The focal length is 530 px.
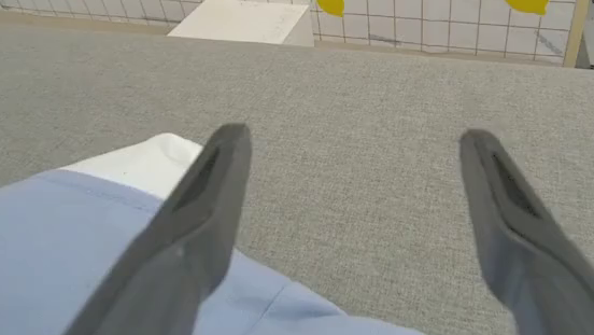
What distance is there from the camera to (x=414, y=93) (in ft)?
1.208

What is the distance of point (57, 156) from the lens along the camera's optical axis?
35.7cm

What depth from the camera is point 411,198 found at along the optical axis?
293mm

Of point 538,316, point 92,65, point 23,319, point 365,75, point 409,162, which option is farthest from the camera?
point 92,65

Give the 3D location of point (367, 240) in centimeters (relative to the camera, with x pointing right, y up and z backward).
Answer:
(3.7, -3.7, -27.6)

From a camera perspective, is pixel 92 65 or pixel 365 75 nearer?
pixel 365 75

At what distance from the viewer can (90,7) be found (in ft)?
3.822

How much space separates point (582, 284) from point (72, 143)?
35.1cm

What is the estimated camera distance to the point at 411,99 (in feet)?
1.196

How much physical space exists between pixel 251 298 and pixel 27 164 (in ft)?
0.641

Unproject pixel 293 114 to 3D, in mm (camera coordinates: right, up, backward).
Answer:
(-2, 36, -363)

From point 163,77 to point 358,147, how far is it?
18.2 centimetres

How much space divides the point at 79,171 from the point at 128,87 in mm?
137

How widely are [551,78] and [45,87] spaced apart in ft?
1.278

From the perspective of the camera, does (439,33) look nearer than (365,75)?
No

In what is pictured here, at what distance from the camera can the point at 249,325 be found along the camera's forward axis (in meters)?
0.244

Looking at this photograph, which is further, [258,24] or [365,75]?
[258,24]

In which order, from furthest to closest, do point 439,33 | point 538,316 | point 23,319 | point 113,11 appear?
point 113,11, point 439,33, point 23,319, point 538,316

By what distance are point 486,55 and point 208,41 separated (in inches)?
24.12

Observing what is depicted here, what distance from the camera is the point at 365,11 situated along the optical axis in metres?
0.934

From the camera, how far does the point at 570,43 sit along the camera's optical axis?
0.839m

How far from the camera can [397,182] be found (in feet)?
0.995

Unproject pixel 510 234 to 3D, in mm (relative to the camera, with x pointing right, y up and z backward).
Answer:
(33, -10, -82)
